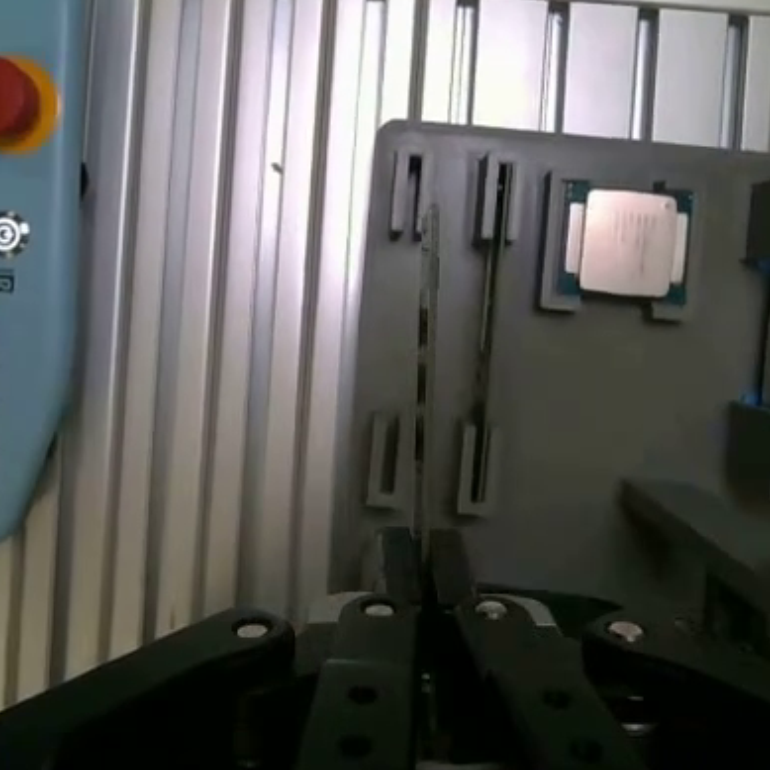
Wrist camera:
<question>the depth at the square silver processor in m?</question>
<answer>0.318 m</answer>
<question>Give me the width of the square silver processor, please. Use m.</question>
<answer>0.049 m</answer>
